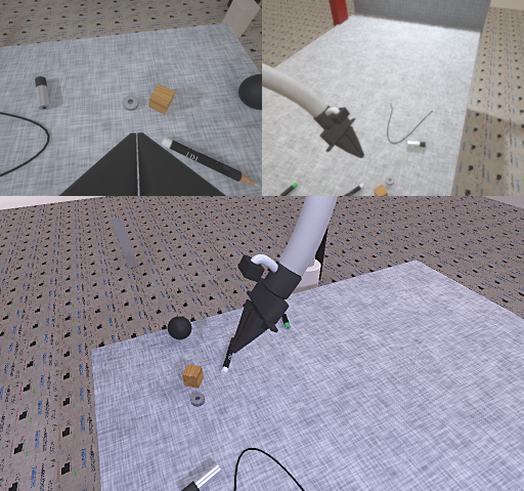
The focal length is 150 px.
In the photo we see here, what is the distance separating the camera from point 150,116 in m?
0.260

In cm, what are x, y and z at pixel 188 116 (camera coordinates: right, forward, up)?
(9.7, 25.5, -3.1)

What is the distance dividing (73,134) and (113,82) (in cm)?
11.5

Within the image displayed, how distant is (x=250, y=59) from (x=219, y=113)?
0.147 meters

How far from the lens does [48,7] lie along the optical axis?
180.8 cm

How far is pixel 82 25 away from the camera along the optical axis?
160.7 cm

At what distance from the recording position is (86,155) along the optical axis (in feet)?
0.783

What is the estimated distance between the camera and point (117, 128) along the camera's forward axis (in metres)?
0.254

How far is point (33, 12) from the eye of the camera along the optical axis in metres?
1.768

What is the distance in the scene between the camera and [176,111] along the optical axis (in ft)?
0.857

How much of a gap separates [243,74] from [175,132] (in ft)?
0.598

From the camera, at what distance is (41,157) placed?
242mm

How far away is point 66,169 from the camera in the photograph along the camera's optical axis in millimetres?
232

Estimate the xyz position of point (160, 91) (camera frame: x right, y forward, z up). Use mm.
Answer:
(47, 240, 10)

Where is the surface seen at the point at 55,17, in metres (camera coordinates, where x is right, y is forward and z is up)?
(-0.836, 1.700, 0.899)
